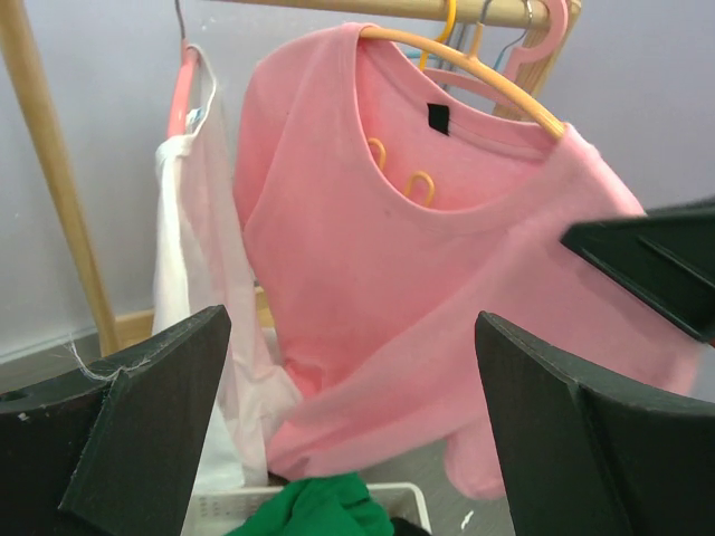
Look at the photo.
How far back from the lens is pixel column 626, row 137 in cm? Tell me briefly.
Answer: Its depth is about 63.0 cm.
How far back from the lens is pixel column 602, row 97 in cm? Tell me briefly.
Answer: Its depth is about 64.0 cm.
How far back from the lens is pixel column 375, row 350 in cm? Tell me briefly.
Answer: Its depth is about 40.6 cm.
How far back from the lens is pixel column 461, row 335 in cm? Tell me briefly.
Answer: Its depth is about 31.9 cm.
